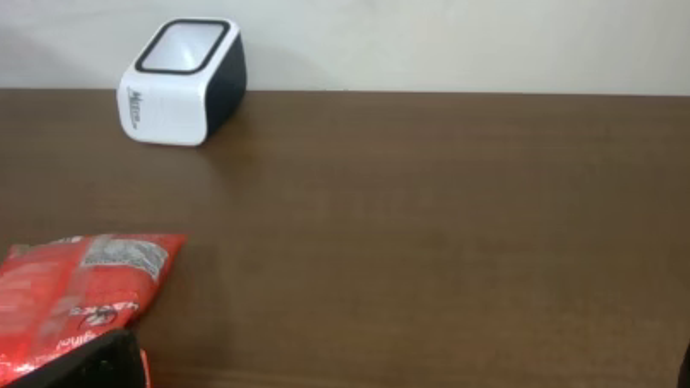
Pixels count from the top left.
**Question:** Need to know if point (443, 252) is further from the camera than point (320, 175). (Y/N)
**Answer:** N

**Question:** Need depth of point (658, 142) from the camera. Give it in mm. Tell me briefly.
**Answer:** Estimated at 483mm.

**Question:** Depth reading at point (532, 358) in mm? Answer in a sentence.
**Answer:** Its depth is about 298mm.

**Question:** Camera distance of point (198, 146) in mm? Tell me briefly.
**Answer:** 541mm or so.

**Question:** camera to point (19, 209) distance pls
Give it in mm. Tell me briefly.
**Answer:** About 471mm from the camera.

**Question:** Tell me the distance from the viewpoint to point (463, 125). Give it in mm. Answer in a sentence.
**Answer:** Its depth is about 538mm.

**Question:** From point (320, 175), how far is point (463, 125) in mm? Tell me briefly.
**Answer:** Close to 159mm.

